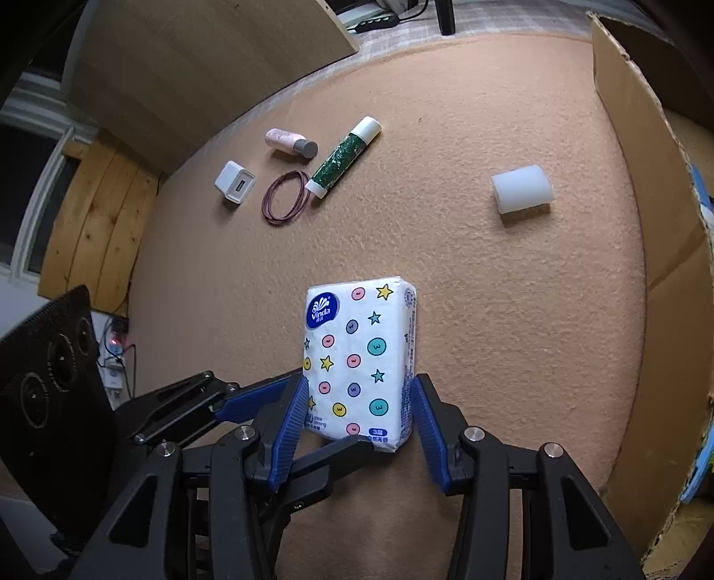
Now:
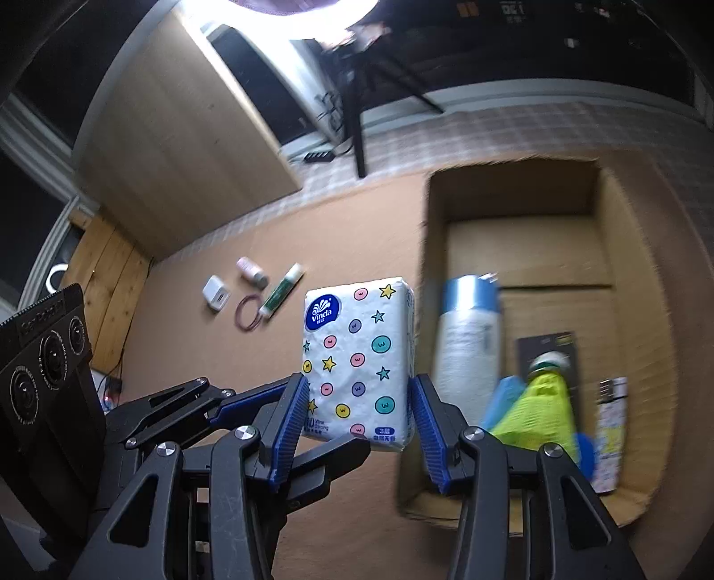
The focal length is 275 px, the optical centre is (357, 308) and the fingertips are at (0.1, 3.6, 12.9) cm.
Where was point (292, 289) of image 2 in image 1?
[362, 152]
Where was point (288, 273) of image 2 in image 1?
[354, 130]
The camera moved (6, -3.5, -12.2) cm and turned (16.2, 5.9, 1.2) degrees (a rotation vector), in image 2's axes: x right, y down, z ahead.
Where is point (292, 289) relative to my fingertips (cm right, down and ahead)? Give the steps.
Same point in image 1: (362, 152)
Lens distortion: too large to triangulate
Depth by eye ≈ 32.2 cm
Right of the camera ≈ -7.8 cm
Down from the camera ≈ -2.3 cm
Offset = (right, down, depth) - fingertips = (-7.8, -2.3, 32.2) - (0.1, 3.6, 12.9) = (-7.9, -5.9, 19.3) cm
Is that point where the fingertips would close? no
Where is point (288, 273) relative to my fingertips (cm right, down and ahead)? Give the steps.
Same point in image 1: (354, 130)
Lens distortion: too large to triangulate
Depth by eye ≈ 31.4 cm
Right of the camera ≈ -8.1 cm
Down from the camera ≈ -4.1 cm
Offset = (right, down, depth) - fingertips = (-8.1, -4.1, 31.4) - (0.1, 3.6, 12.9) = (-8.2, -7.7, 18.5) cm
Is that point where the fingertips would close? no
